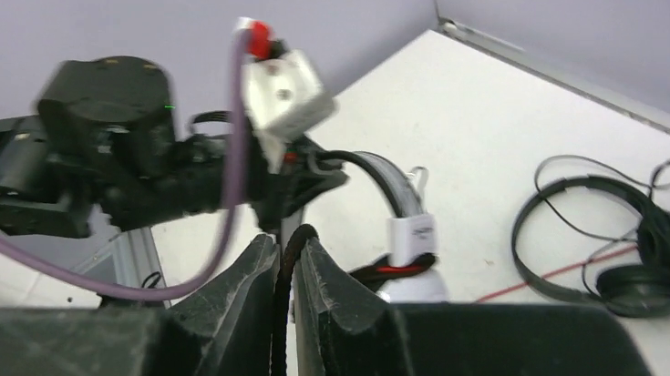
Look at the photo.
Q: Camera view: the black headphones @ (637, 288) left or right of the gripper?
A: Going by the photo, right.
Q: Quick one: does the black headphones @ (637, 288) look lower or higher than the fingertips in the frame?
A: The black headphones @ (637, 288) is lower in the frame.
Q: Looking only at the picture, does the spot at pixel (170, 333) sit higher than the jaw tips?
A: No.
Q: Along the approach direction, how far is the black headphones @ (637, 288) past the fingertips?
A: About 8.2 centimeters.
